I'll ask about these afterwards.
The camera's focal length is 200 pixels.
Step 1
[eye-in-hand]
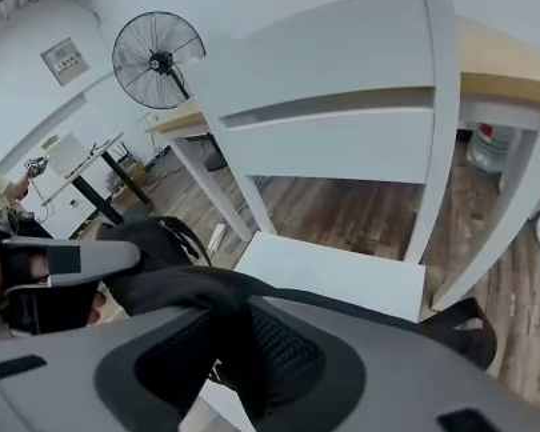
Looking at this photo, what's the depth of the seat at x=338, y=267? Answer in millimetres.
425
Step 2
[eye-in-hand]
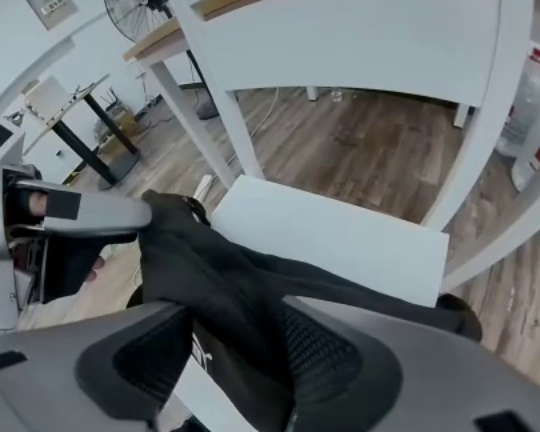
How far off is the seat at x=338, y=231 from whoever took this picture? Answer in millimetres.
322
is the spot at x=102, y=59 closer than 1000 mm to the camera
no
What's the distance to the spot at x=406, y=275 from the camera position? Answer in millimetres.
263
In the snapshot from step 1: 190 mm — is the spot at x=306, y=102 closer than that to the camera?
no
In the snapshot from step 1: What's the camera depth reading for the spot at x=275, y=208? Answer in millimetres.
1275
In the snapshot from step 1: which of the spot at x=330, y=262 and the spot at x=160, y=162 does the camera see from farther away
spot at x=160, y=162
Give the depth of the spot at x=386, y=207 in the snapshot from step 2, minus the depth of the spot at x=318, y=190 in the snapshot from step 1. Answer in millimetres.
-445
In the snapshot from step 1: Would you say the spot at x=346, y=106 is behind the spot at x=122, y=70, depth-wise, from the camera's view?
no
